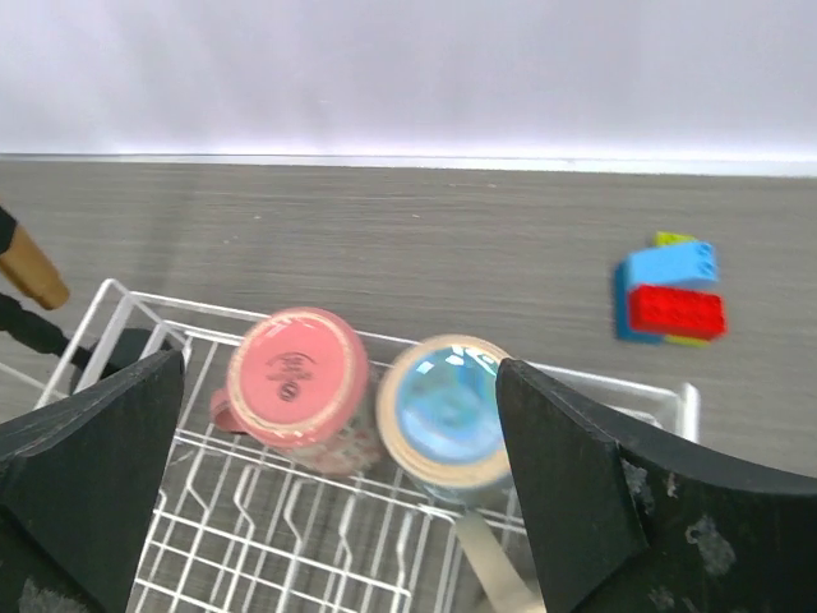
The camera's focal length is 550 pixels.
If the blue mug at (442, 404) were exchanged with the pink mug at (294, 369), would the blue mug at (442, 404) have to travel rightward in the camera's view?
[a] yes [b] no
b
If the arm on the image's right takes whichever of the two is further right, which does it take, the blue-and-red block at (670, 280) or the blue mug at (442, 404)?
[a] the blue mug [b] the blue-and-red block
b
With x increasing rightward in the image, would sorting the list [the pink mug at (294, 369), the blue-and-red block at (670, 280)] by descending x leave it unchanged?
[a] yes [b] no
b
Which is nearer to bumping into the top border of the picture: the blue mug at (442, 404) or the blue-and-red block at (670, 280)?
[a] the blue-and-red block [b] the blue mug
a
